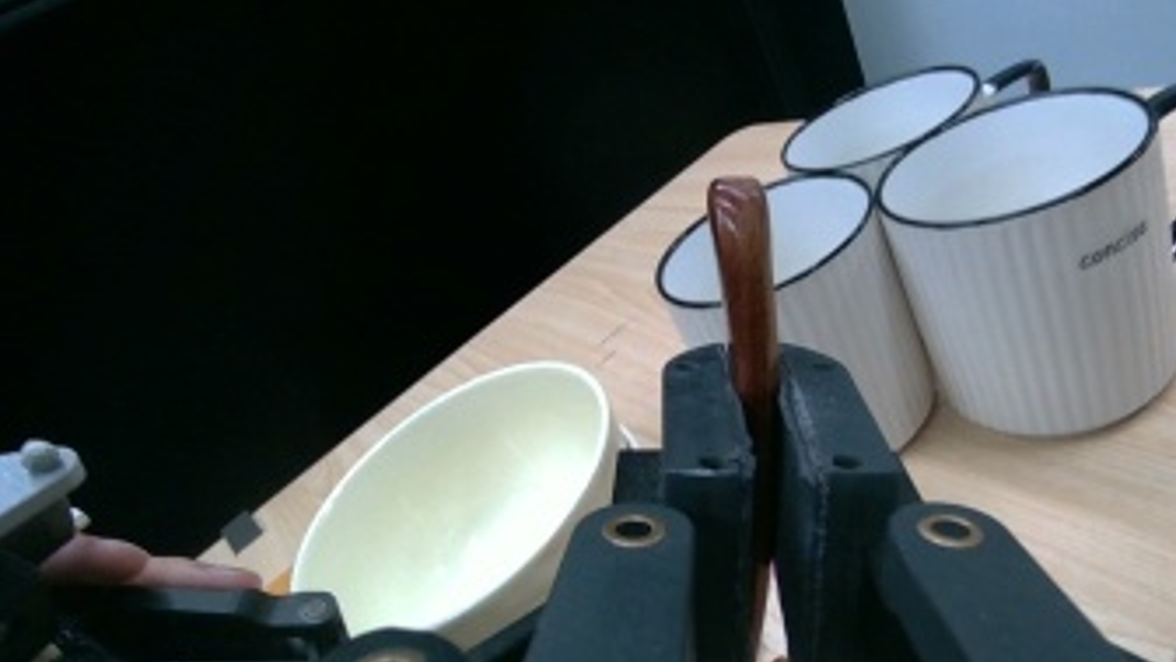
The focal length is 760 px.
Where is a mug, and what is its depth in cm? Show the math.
Location: (971, 187)
Opposite edges: (1044, 91), (1067, 433)
Span in pixels = √((1067 - 1044)² + (433 - 91)²) = 343 px
Physical span ≈ 12.1 cm
Depth = focal length · physical span / span in pixels = 760 · 12.1 / 343 = 26.8 cm
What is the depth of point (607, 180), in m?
1.579
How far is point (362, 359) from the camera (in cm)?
133.2
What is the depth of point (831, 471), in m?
0.077
